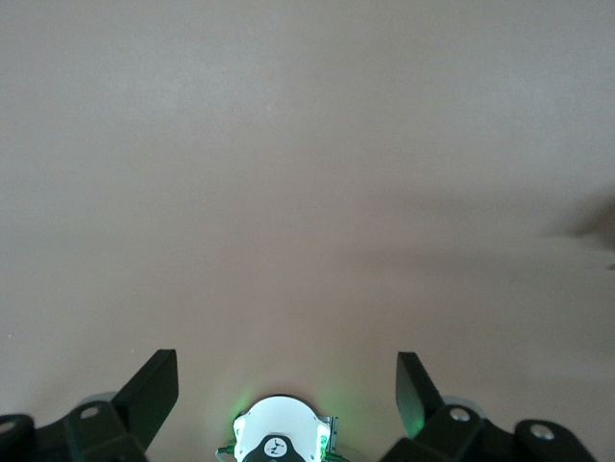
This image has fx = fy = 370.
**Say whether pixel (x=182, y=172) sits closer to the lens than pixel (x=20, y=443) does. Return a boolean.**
false

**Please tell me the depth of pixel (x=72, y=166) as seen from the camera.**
595 millimeters

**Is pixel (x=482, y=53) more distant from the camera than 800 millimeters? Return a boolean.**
false

